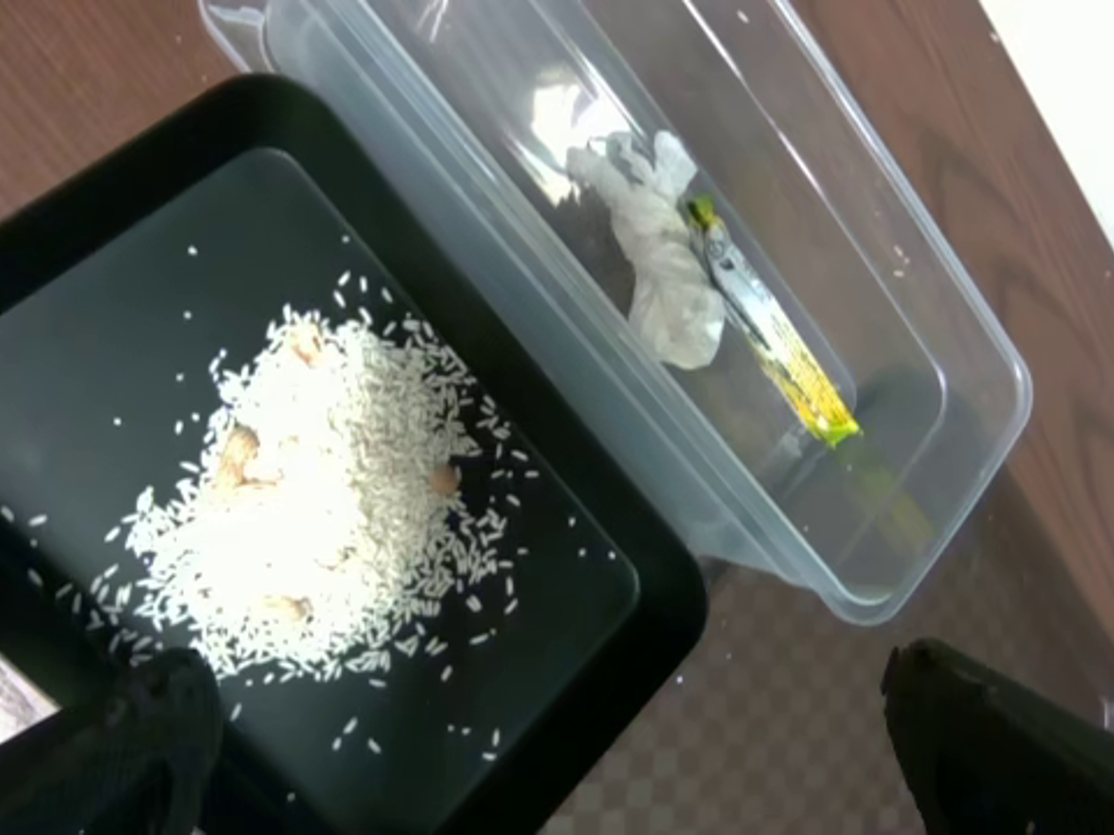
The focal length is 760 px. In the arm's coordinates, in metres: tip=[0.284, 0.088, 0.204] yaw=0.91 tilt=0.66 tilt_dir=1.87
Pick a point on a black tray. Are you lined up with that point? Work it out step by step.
Black tray: pixel (38, 339)
Where the gripper would land if lowered vertically: (317, 541)
Gap right in the image: about -0.094 m
Gap up in the image: about 0.071 m
Image right, in the arm's axes = (cos(yaw), sin(yaw)) = (cos(0.91), sin(0.91)) = (0.614, 0.790)
Image up, in the arm's axes = (-sin(yaw), cos(yaw)) = (-0.790, 0.614)
Move = gap right * image right + gap up * image up = -0.094 * (0.614, 0.790) + 0.071 * (-0.790, 0.614) = (-0.114, -0.031) m
Goal = tip + move = (0.284, 0.088) + (-0.114, -0.031) = (0.170, 0.057) m
Length of the move = sqrt((-0.114)^2 + (-0.031)^2) = 0.118 m
Lined up (within 0.02 m)? 0.118 >= 0.02, so no
